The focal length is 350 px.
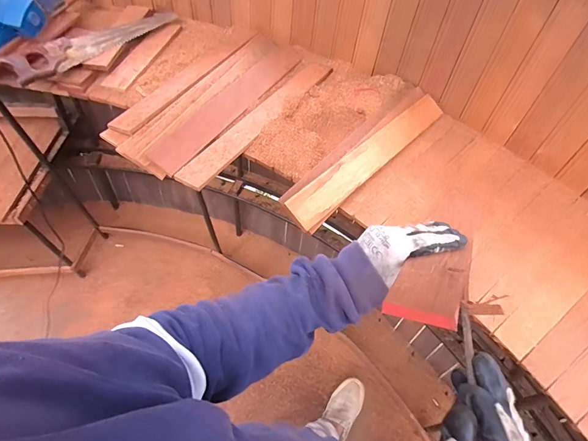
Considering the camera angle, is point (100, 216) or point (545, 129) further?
point (100, 216)

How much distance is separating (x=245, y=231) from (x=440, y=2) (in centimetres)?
115.2

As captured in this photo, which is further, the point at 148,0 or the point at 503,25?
the point at 148,0

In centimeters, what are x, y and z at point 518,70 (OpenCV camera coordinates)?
(48.1, -32.2, 72.6)

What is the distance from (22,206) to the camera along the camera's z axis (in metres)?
1.173

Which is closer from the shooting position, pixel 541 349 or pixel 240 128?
pixel 541 349

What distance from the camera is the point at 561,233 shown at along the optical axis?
664 millimetres

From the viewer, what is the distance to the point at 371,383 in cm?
123.7

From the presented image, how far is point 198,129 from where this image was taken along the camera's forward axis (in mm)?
782

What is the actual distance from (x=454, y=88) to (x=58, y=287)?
161.7 centimetres

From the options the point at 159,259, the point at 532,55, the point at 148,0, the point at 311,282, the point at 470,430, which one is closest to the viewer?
the point at 470,430

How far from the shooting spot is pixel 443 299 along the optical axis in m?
0.295

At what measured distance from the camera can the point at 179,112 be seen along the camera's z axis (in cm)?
79.4

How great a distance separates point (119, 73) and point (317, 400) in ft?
3.826

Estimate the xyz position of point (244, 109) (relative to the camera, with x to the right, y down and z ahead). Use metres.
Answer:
(-0.114, -0.263, 0.851)

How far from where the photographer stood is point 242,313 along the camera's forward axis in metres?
0.382

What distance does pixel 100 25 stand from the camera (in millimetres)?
1077

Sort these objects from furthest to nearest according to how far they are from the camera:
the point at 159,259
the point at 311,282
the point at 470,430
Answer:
1. the point at 159,259
2. the point at 311,282
3. the point at 470,430

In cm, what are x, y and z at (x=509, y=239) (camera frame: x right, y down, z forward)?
(41.6, 3.6, 65.5)

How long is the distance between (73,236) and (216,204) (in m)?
0.619

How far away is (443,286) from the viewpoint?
12.41 inches

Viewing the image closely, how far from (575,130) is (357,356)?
0.972 meters

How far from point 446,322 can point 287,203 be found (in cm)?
39.9
